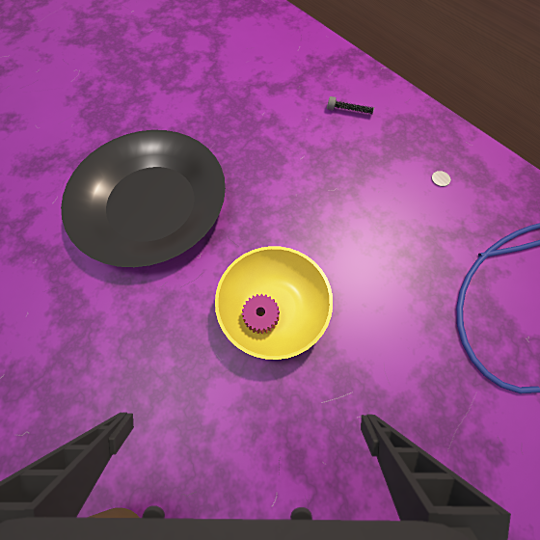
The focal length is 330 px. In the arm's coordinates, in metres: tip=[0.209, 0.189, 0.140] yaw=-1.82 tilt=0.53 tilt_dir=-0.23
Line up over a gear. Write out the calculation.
Gear: pixel (259, 307)
Spot straight below the gripper: (263, 411)
Offset right in the image ≈ -0.003 m
Offset up in the image ≈ 0.091 m
Image right, in the arm's axes = (cos(yaw), sin(yaw)) = (cos(-1.82), sin(-1.82)) = (-0.247, -0.969)
Image up, in the arm's axes = (-sin(yaw), cos(yaw)) = (0.969, -0.247)
Move = offset right * image right + offset up * image up = -0.003 * (-0.247, -0.969) + 0.091 * (0.969, -0.247) = (0.089, -0.020) m
Target = tip + move = (0.209, 0.189) + (0.089, -0.020) = (0.298, 0.169) m
Distance to move = sqrt(0.089^2 + (-0.020)^2) = 0.091 m
Lined up before the move (within 0.02 m)? 0.091 >= 0.02, so no
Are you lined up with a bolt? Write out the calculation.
Bolt: pixel (348, 106)
Spot straight below the gripper: (263, 411)
Offset right in the image ≈ 0.107 m
Offset up in the image ≈ 0.359 m
Image right, in the arm's axes = (cos(yaw), sin(yaw)) = (cos(-1.82), sin(-1.82)) = (-0.247, -0.969)
Image up, in the arm's axes = (-sin(yaw), cos(yaw)) = (0.969, -0.247)
Move = offset right * image right + offset up * image up = 0.107 * (-0.247, -0.969) + 0.359 * (0.969, -0.247) = (0.321, -0.192) m
Target = tip + move = (0.209, 0.189) + (0.321, -0.192) = (0.530, -0.003) m
Distance to move = sqrt(0.321^2 + (-0.192)^2) = 0.374 m
Lined up (within 0.02 m)? 0.374 >= 0.02, so no
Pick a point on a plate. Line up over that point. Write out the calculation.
Plate: pixel (143, 198)
Spot straight below the gripper: (263, 411)
Offset right in the image ≈ -0.142 m
Offset up in the image ≈ 0.228 m
Image right, in the arm's axes = (cos(yaw), sin(yaw)) = (cos(-1.82), sin(-1.82)) = (-0.247, -0.969)
Image up, in the arm's axes = (-sin(yaw), cos(yaw)) = (0.969, -0.247)
Move = offset right * image right + offset up * image up = -0.142 * (-0.247, -0.969) + 0.228 * (0.969, -0.247) = (0.256, 0.081) m
Target = tip + move = (0.209, 0.189) + (0.256, 0.081) = (0.465, 0.270) m
Distance to move = sqrt(0.256^2 + 0.081^2) = 0.269 m
Lined up before the move (within 0.02 m)? 0.269 >= 0.02, so no
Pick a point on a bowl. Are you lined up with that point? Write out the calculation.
Bowl: pixel (291, 293)
Spot straight below the gripper: (263, 411)
Offset right in the image ≈ 0.029 m
Offset up in the image ≈ 0.110 m
Image right, in the arm's axes = (cos(yaw), sin(yaw)) = (cos(-1.82), sin(-1.82)) = (-0.247, -0.969)
Image up, in the arm's axes = (-sin(yaw), cos(yaw)) = (0.969, -0.247)
Move = offset right * image right + offset up * image up = 0.029 * (-0.247, -0.969) + 0.110 * (0.969, -0.247) = (0.099, -0.055) m
Target = tip + move = (0.209, 0.189) + (0.099, -0.055) = (0.308, 0.134) m
Distance to move = sqrt(0.099^2 + (-0.055)^2) = 0.113 m
Lined up (within 0.02 m)? 0.113 >= 0.02, so no
